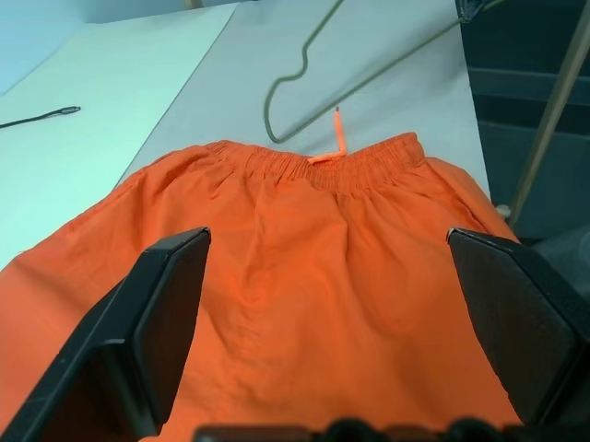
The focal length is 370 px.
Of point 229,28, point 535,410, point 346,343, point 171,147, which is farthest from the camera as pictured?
point 229,28

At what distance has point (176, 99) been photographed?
50.5 cm

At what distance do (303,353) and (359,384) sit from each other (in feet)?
0.13

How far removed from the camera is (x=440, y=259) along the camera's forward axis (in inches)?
9.76

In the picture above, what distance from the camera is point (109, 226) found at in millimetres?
329

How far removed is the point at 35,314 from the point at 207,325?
5.78 inches

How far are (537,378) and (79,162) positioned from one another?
0.51 metres

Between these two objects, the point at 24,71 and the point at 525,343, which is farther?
the point at 24,71

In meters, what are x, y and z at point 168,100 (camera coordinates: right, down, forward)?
(-0.175, -0.170, 0.508)

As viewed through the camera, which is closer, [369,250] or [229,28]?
[369,250]

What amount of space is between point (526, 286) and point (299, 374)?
17.8cm

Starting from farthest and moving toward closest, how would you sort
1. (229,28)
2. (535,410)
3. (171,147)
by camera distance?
(229,28), (171,147), (535,410)

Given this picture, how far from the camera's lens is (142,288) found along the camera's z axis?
0.229 feet

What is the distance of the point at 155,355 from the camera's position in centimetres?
6.7

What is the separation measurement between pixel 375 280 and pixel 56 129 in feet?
1.68

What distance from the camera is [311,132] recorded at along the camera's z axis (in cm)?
39.6

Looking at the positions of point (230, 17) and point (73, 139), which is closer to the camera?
point (73, 139)

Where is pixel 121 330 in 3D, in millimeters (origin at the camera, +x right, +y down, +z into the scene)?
(-29, 18, 62)

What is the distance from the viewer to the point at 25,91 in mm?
627

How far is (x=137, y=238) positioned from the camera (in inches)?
12.49

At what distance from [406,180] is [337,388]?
0.17m

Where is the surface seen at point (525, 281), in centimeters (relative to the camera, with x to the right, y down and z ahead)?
(4.6, 1.2, 7.2)

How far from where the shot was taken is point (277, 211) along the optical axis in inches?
11.67
